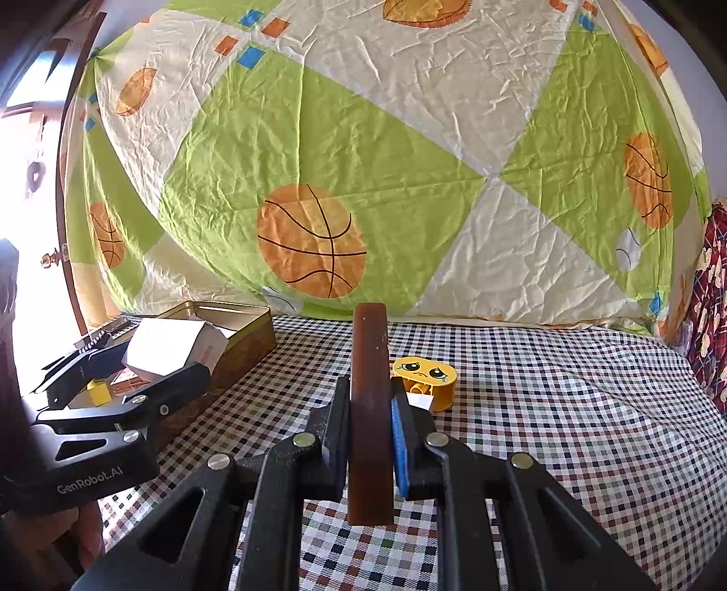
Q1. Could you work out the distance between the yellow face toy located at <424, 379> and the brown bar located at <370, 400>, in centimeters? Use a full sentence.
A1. The actual distance between the yellow face toy located at <424, 379> and the brown bar located at <370, 400> is close to 15.1 cm.

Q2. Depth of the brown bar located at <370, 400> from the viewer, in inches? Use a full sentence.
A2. The z-distance from the camera to the brown bar located at <370, 400> is 4.0 in.

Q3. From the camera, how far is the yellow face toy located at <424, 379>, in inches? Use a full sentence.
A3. The depth of the yellow face toy located at <424, 379> is 9.5 in.

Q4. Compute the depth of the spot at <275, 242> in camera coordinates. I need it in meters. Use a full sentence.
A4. Relative to the camera, the spot at <275, 242> sits at a depth of 0.366 m.

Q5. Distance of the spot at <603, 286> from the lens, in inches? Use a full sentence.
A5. From the viewpoint of this photo, the spot at <603, 286> is 12.2 in away.

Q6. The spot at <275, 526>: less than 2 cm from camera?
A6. No.

